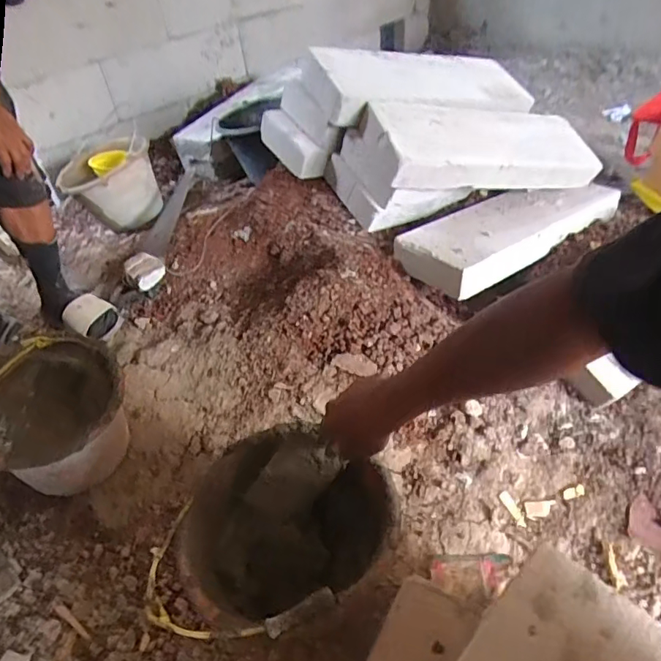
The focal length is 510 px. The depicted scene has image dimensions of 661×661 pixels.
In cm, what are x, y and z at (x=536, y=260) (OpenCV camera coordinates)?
(45.6, -15.5, 111.9)

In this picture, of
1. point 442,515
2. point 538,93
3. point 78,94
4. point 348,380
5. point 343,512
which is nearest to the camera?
point 343,512

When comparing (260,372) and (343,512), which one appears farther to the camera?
(260,372)

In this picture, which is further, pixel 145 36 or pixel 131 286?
pixel 145 36

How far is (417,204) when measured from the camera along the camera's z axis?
108.1 centimetres

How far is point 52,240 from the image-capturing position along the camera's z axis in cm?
105.4

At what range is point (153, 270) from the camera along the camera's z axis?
113.2 cm

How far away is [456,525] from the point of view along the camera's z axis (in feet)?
2.576

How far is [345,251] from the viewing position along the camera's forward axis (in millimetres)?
1073

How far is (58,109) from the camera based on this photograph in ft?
4.702

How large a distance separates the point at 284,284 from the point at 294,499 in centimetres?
56.8

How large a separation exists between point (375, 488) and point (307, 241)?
0.621 metres

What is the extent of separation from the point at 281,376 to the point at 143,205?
2.485 feet

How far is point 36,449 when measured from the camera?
0.758 meters

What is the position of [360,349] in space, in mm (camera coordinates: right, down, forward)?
(56, 35, 957)

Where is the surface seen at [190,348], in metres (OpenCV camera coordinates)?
(-0.290, 0.037, 1.046)

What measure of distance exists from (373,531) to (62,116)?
1.436 metres

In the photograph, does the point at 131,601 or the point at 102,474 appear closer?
the point at 131,601

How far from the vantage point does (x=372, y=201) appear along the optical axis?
1060mm

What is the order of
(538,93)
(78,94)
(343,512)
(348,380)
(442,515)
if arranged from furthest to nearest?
1. (538,93)
2. (78,94)
3. (348,380)
4. (442,515)
5. (343,512)

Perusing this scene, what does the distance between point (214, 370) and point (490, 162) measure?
2.338 ft

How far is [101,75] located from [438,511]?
1.459m

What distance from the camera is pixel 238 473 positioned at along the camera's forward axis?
2.263 feet
